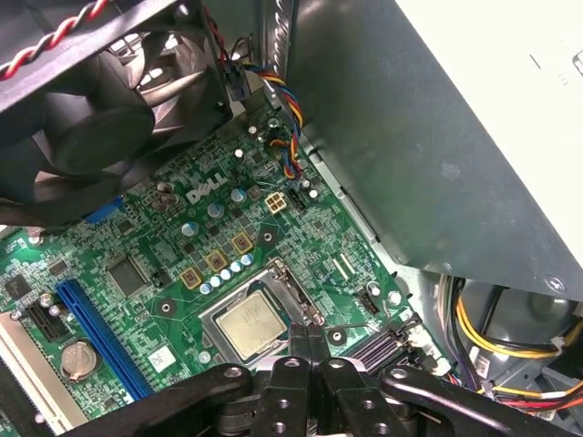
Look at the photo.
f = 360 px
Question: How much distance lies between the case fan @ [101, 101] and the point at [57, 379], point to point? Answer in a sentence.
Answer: The distance is about 18.3 cm.

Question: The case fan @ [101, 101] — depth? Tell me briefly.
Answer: Somewhere near 11.1 cm.

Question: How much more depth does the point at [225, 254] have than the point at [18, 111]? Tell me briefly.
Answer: Roughly 12.5 cm.

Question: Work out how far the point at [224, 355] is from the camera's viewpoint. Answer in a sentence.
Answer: The depth is 21.7 cm.

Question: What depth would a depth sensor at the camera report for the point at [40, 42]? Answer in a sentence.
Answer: I'd say 7.8 cm.

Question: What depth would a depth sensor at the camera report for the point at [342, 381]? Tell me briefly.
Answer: Close to 9.9 cm.

